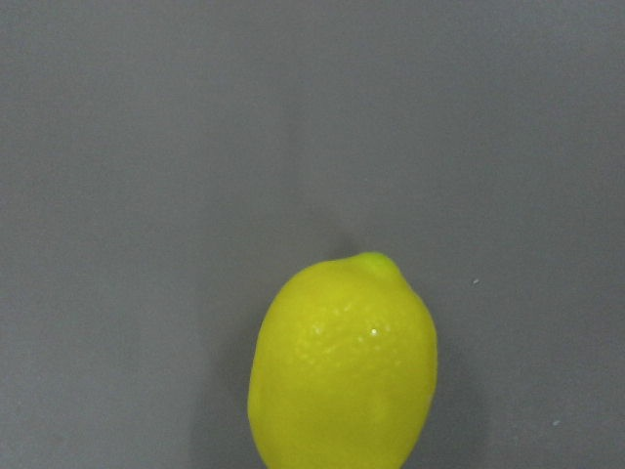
The surface at (344, 369) is less than 30cm from camera, true? Return JSON.
Answer: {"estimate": true}
Estimate the camera's range to the surface at (348, 63). Use centimeters. Return JSON.
Answer: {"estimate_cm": 19.2}
Give me the direct distance from the surface at (584, 191) to the surface at (167, 157). Use centimeters. Return JSON.
Answer: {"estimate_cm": 18.1}
How far from the camera would you say the surface at (584, 191) is in centimeters? Return JSON.
Answer: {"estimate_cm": 19.9}
How far apart are the surface at (517, 111) and the surface at (344, 369) in real space, point to point in centimeters? Return JSON.
Answer: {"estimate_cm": 13.4}
How far away from the viewer does the surface at (167, 157) sit in centimeters? Return JSON.
Answer: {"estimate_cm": 19.1}
